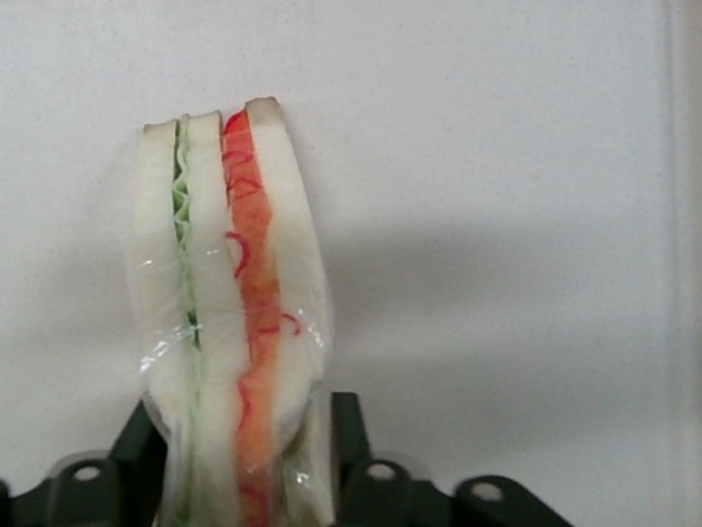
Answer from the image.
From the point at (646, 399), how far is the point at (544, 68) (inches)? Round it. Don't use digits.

five inches

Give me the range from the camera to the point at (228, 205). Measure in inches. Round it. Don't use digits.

six inches

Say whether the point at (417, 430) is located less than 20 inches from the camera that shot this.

yes

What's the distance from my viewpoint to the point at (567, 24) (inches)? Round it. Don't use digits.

nine inches

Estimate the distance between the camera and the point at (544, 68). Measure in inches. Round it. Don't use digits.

nine inches

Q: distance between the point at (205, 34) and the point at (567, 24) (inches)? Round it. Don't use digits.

five inches

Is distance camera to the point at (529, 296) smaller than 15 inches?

yes

